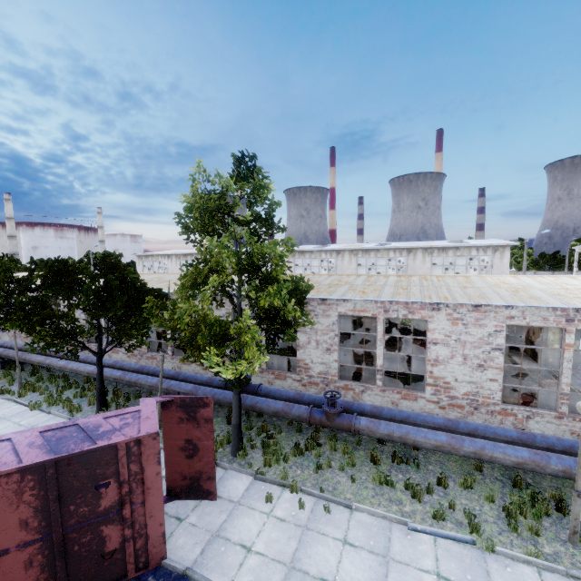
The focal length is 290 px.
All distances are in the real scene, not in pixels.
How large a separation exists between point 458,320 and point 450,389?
111 inches

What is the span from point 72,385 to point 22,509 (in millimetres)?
12530

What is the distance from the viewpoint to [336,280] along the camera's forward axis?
17094 mm

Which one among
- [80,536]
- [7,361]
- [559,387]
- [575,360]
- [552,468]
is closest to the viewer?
[80,536]

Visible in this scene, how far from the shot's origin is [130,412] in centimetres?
698

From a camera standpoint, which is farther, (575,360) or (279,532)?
(575,360)

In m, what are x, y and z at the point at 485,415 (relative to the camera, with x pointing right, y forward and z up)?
(7.56, 11.28, -4.85)

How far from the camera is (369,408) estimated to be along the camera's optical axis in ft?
35.2

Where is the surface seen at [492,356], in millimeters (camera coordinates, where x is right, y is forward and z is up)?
(7643, 10992, -2490)

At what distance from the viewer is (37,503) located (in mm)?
5340

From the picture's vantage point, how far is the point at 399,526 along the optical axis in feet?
24.1

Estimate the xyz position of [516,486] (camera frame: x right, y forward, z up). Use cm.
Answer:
(663, 851, -573)

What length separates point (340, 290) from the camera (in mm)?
14227

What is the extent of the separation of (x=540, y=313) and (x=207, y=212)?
39.1 feet

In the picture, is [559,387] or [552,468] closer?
[552,468]

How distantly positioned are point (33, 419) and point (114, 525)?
1006 centimetres

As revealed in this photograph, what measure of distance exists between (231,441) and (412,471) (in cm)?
599

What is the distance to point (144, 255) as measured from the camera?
156 feet

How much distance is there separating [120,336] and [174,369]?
220 inches

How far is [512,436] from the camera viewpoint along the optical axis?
9.05 metres

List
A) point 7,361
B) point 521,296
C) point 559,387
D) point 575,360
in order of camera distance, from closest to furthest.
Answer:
point 559,387 < point 521,296 < point 575,360 < point 7,361

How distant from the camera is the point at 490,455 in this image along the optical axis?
27.4ft

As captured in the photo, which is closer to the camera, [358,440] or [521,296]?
[358,440]
